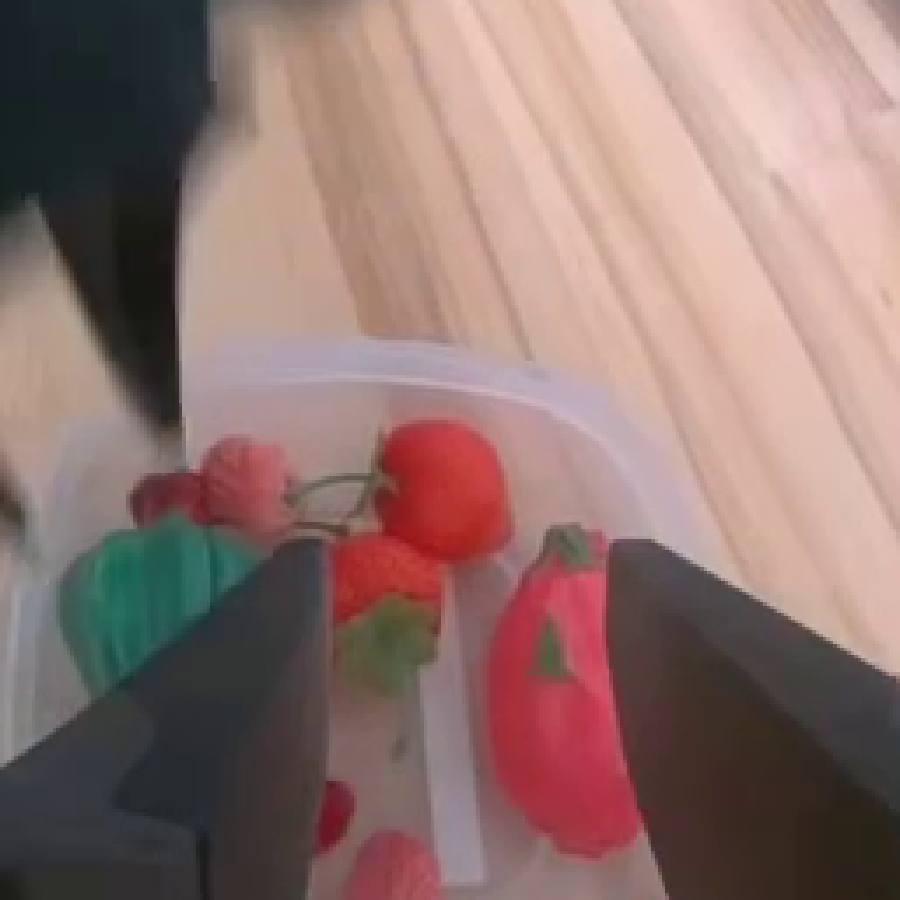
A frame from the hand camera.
What's the camera's distance to the produce at <155, 572>? 26.6 centimeters
Before I pick it up, is the large red fruit at <442, 492> wider than 2 centimeters? (yes/no) yes
